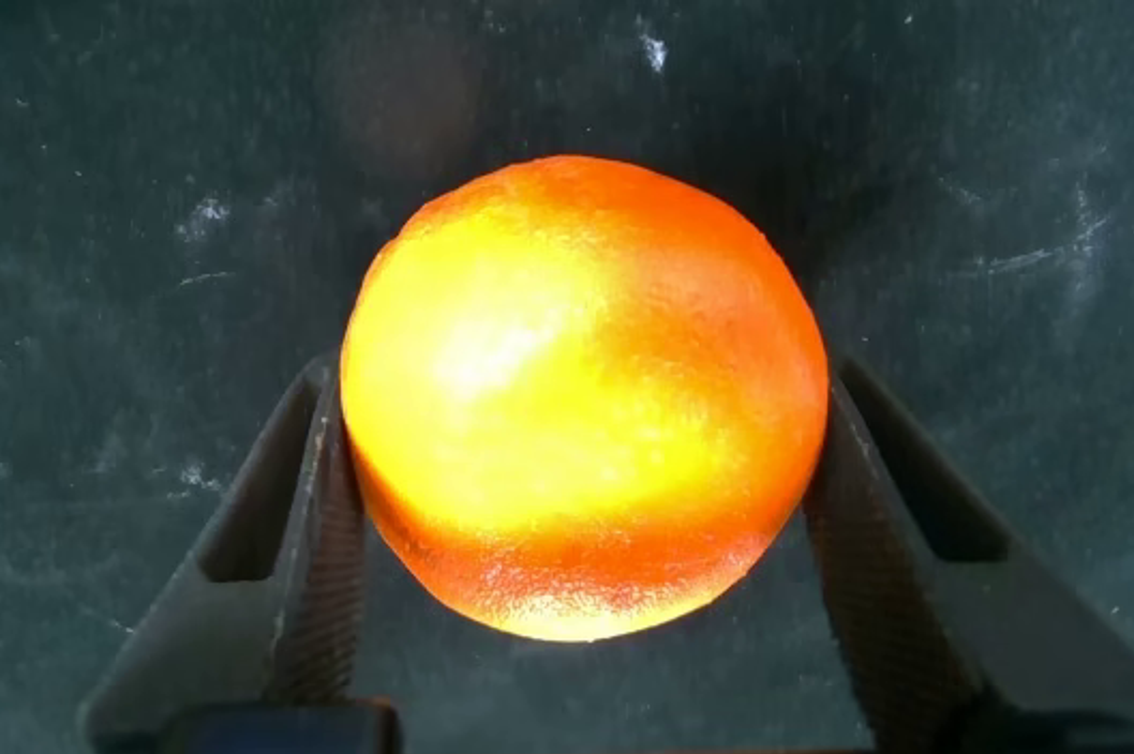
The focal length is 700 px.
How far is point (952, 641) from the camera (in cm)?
6.7
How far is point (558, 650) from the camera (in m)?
0.173
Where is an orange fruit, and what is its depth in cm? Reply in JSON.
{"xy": [586, 360], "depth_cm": 8.1}
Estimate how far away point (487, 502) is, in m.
0.086
